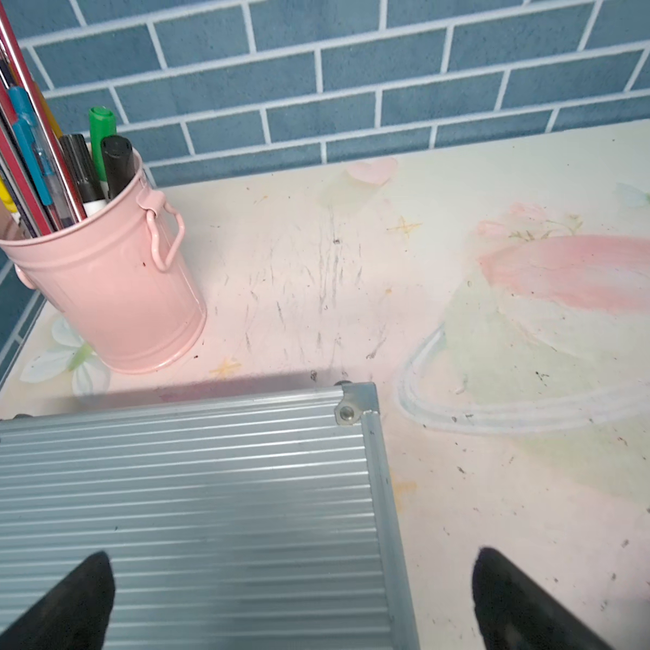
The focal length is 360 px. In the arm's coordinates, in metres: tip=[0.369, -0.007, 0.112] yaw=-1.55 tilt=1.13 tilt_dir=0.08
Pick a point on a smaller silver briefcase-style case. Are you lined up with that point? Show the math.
Smaller silver briefcase-style case: at (177, 506)
Where the gripper would land if lowered vertically: (314, 571)
Error right in the image ≈ -0.061 m
Error up in the image ≈ 0.025 m
Image right, in the arm's axes = (cos(yaw), sin(yaw)) = (cos(-1.55), sin(-1.55)) = (0.021, -1.000)
Image up, in the arm's axes = (-sin(yaw), cos(yaw)) = (1.000, 0.021)
Move = error right × image right + error up × image up = -0.061 × (0.021, -1.000) + 0.025 × (1.000, 0.021) = (0.024, 0.062) m
Target = tip + move = (0.369, -0.007) + (0.024, 0.062) = (0.393, 0.055) m
Length of the move = √(0.024² + 0.062²) = 0.066 m
Lined up (within 0.02 m)? 0.066 ≥ 0.02, so no
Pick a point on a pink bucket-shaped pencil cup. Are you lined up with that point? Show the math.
Pink bucket-shaped pencil cup: at (122, 293)
Where the gripper would land if lowered vertically: (314, 571)
Error right in the image ≈ -0.110 m
Error up in the image ≈ 0.134 m
Image right, in the arm's axes = (cos(yaw), sin(yaw)) = (cos(-1.55), sin(-1.55)) = (0.021, -1.000)
Image up, in the arm's axes = (-sin(yaw), cos(yaw)) = (1.000, 0.021)
Move = error right × image right + error up × image up = -0.110 × (0.021, -1.000) + 0.134 × (1.000, 0.021) = (0.132, 0.113) m
Target = tip + move = (0.369, -0.007) + (0.132, 0.113) = (0.501, 0.106) m
Length of the move = √(0.132² + 0.113²) = 0.174 m
Lined up (within 0.02 m)? 0.174 ≥ 0.02, so no
